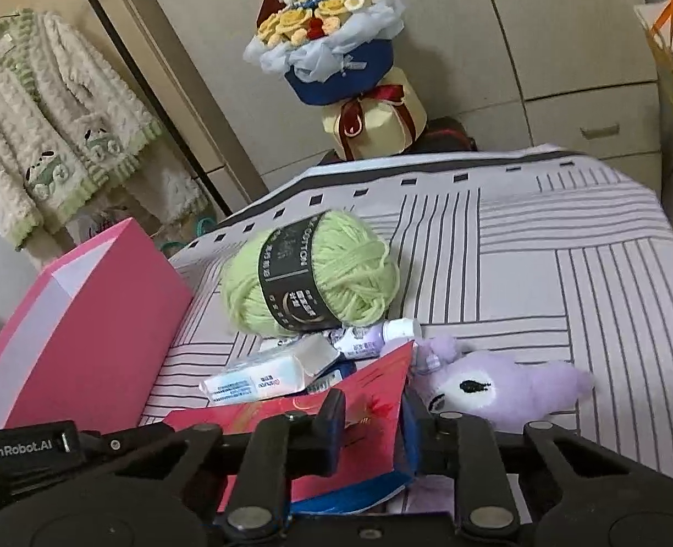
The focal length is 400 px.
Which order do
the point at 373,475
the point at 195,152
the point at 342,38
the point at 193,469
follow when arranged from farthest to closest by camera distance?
the point at 195,152 → the point at 342,38 → the point at 373,475 → the point at 193,469

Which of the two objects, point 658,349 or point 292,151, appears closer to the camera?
point 658,349

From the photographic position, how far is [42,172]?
0.849 metres

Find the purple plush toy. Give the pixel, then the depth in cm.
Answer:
(500,387), 16.4 cm

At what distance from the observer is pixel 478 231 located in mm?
303

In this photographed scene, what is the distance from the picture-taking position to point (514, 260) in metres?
0.265

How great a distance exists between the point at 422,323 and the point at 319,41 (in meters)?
0.522

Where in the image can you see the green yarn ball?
(319, 268)

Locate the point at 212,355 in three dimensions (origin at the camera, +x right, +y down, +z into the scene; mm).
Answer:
(-106, 68, 333)

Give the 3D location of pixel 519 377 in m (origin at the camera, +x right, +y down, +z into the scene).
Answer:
(0.081, 0.045, 0.164)

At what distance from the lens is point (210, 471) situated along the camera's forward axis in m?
0.077

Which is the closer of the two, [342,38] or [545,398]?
[545,398]

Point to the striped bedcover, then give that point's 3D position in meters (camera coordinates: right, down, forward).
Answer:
(566, 234), at (0.165, -0.031, 0.262)

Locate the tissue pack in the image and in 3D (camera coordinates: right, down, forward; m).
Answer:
[259, 375], at (-0.046, 0.059, 0.235)

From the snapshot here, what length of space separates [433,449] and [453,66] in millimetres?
900

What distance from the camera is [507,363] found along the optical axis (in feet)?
0.567

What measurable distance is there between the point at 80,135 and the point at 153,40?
1.142 ft

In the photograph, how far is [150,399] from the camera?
0.327 meters

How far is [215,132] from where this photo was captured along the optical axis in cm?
120.8

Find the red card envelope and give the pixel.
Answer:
[373, 441]

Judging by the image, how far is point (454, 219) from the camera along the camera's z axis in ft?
1.079

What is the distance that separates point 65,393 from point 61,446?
168 mm
